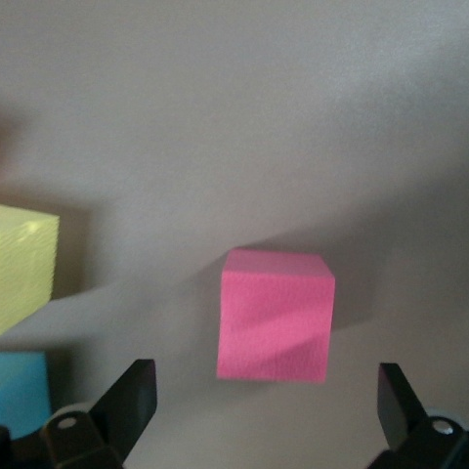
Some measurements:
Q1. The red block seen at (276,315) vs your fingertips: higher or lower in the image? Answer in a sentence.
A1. In the image, the red block seen at (276,315) appears higher than the fingertips.

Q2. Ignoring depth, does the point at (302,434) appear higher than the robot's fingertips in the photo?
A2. No.

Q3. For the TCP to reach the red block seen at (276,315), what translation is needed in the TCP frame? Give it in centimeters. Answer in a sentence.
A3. The end effector reaches the red block seen at (276,315) with its fingertips after moving 0.2 centimetres right, 1.9 centimetres up and 3.7 centimetres forward.

